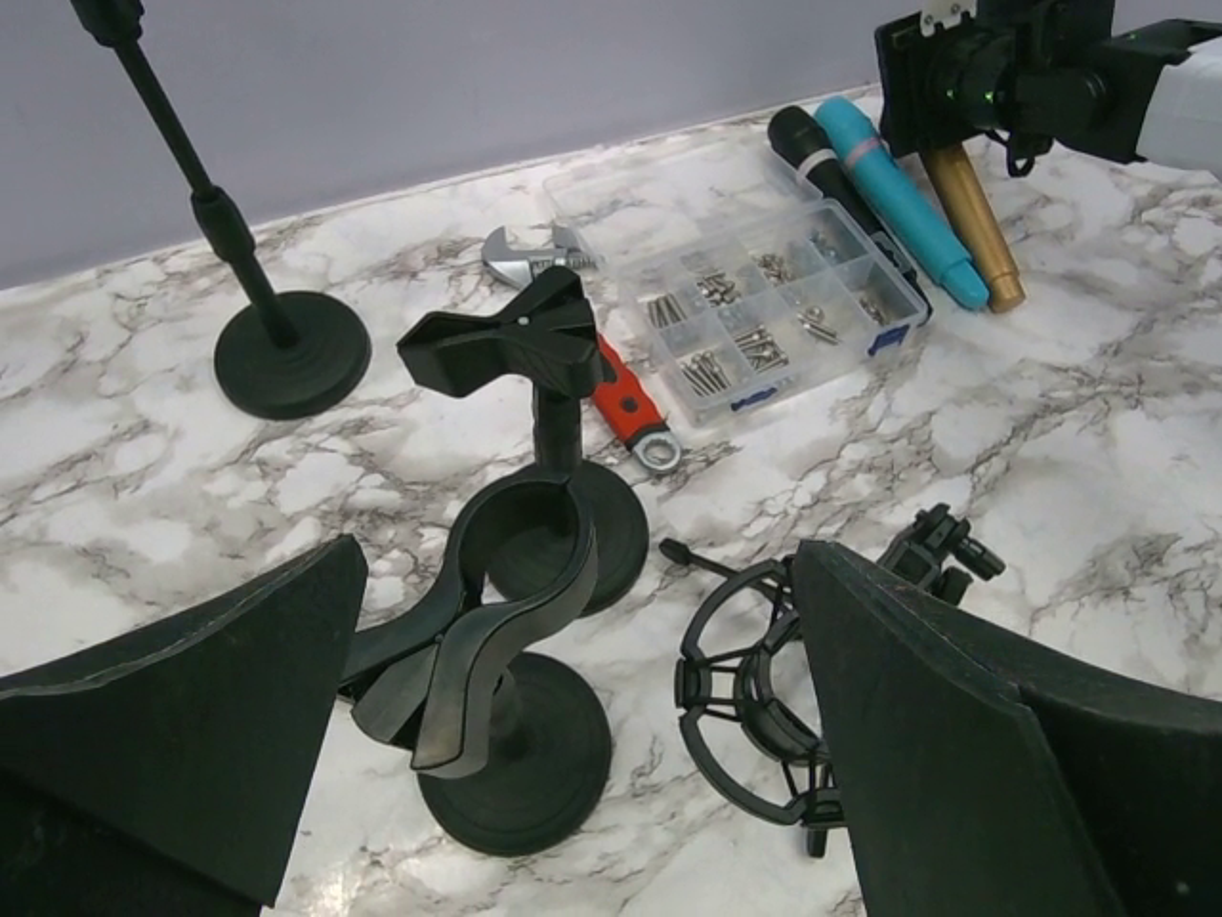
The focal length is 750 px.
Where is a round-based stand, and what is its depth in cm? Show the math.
Pixel: (531, 797)
Endpoints: (465, 845), (590, 688)
Size in pixels = sqrt((590 - 465)^2 + (845 - 688)^2) = 201 px
True size ≈ 10.5 cm
Depth = focal length * true size / size in pixels = 750 * 10.5 / 201 = 39.2 cm
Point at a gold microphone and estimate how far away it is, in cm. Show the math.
Pixel: (951, 172)
Endpoints: (941, 149), (1012, 308)
Size in pixels = sqrt((1012 - 941)^2 + (308 - 149)^2) = 174 px
True size ≈ 14.0 cm
Depth = focal length * true size / size in pixels = 750 * 14.0 / 174 = 60.3 cm
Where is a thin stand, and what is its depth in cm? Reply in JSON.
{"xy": [294, 352], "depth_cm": 53.4}
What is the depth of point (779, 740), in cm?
26.9
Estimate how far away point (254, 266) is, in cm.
46.9
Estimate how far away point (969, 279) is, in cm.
58.6
